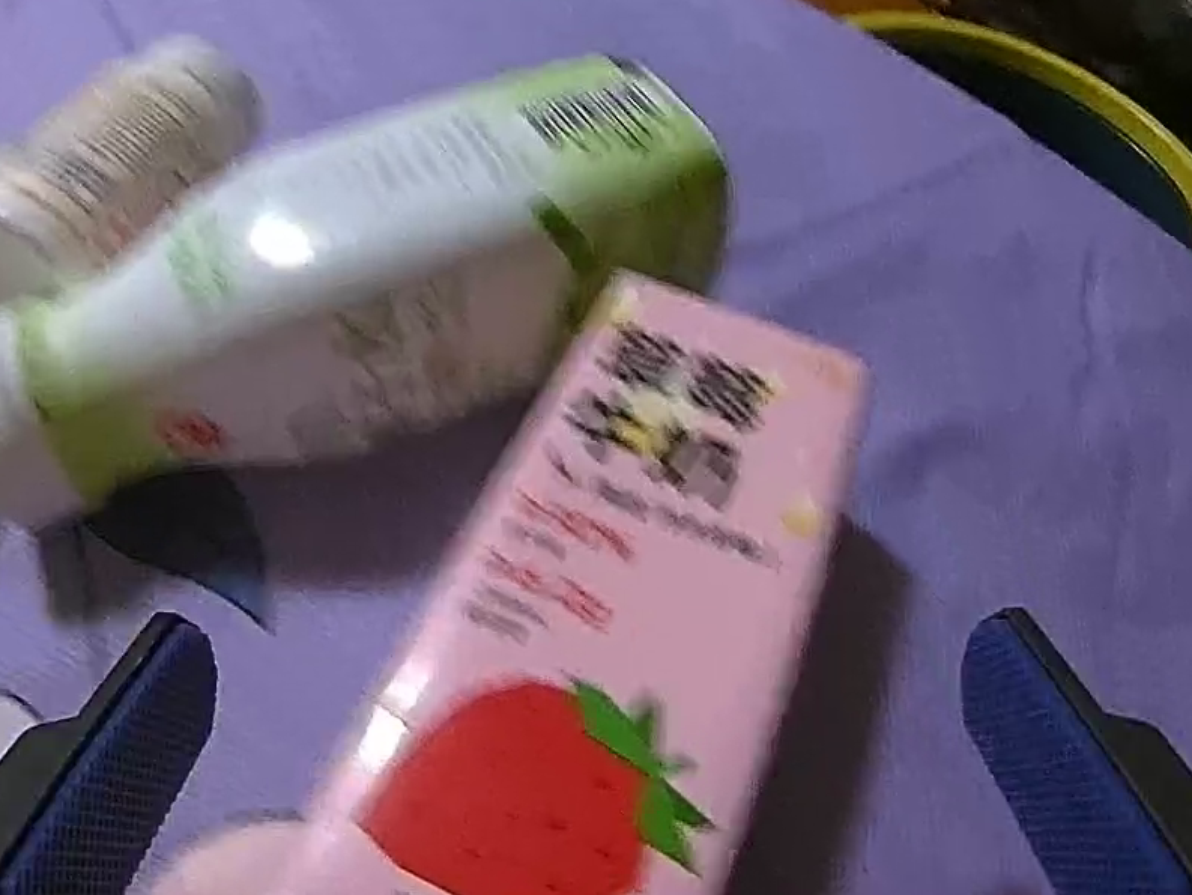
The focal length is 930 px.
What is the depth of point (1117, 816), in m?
0.07
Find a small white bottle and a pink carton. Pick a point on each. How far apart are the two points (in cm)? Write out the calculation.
Small white bottle: pixel (38, 212), depth ≈ 16.1 cm
Pink carton: pixel (529, 817), depth ≈ 10.1 cm
Difference in the image plane ≈ 13.3 cm
Depth difference = 16.1 − 10.1 = 6.0 cm
Distance = √(difference in the image plane² + depth difference²) = √(13.3² + 6.0²) = 14.6 cm
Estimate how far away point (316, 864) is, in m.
0.10
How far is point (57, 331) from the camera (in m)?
0.14
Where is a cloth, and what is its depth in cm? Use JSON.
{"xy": [1098, 436], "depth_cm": 19.9}
